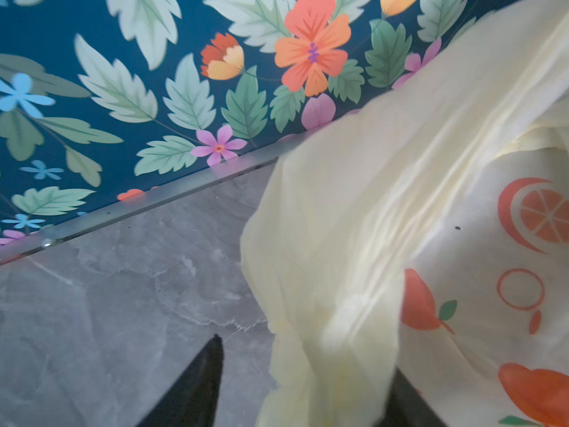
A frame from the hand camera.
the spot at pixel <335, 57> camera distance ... 9.1 inches
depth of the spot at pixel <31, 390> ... 9.5 inches
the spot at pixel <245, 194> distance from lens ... 10.7 inches
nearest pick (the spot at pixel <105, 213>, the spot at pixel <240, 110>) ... the spot at pixel <240, 110>
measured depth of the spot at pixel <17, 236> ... 12.5 inches
